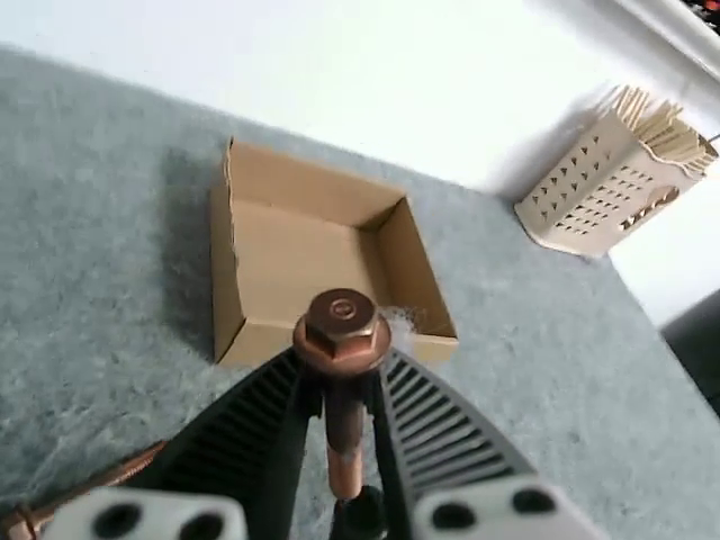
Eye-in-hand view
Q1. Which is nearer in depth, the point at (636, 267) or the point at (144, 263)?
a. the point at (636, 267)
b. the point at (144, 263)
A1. b

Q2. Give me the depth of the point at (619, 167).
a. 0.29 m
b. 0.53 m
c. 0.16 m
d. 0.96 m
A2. b

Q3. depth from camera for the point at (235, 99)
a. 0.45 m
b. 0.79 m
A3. a

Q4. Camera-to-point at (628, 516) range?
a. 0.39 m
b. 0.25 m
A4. a

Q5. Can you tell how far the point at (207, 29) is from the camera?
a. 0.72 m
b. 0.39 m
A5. b

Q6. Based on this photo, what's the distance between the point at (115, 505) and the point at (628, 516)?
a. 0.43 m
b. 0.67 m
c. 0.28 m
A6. a

